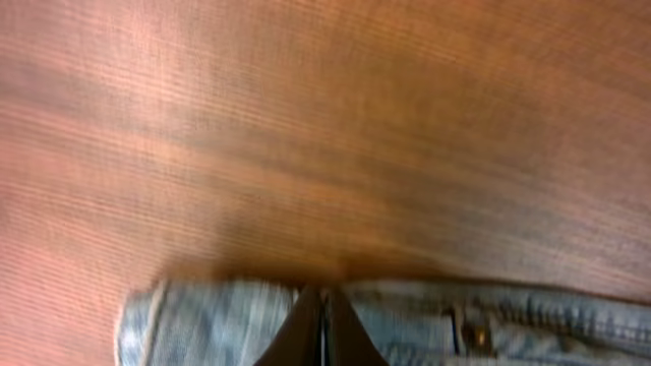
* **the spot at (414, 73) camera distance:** 4.8 in.
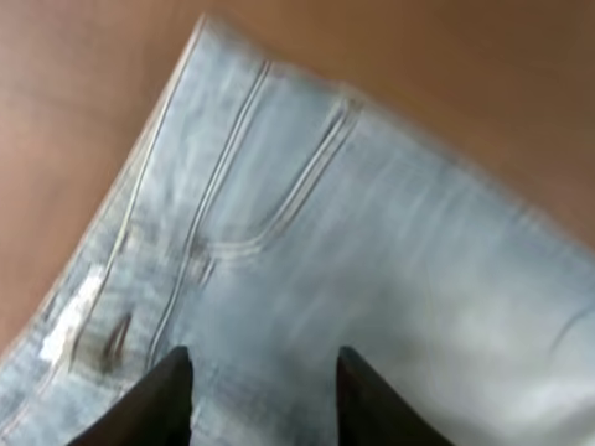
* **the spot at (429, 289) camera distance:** 11.0 in.
